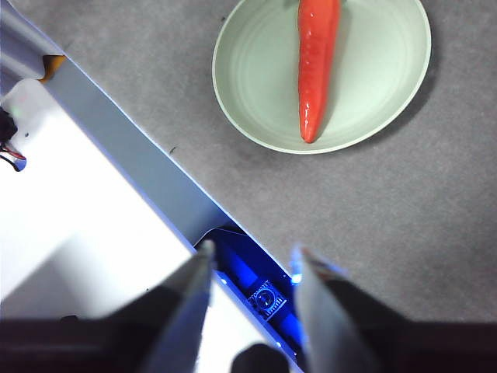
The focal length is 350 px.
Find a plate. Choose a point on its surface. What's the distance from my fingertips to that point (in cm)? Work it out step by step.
Where the fingertips would meet: pixel (254, 252), depth ~ 13.4 cm
Plate: pixel (365, 85), depth ~ 32.3 cm
Ahead = object depth - fingertip depth = 32.3 - 13.4 = 18.9 cm
Right of the fingertips ~ 10.2 cm
Down from the fingertips ~ -11.8 cm
Straight-line distance = sqrt(ahead**2 + right**2 + down**2) = sqrt(18.9**2 + 10.2**2 + (-11.8)**2) = 24.5 cm
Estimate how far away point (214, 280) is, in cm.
43.0
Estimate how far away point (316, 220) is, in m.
0.310
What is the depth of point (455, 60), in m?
0.309
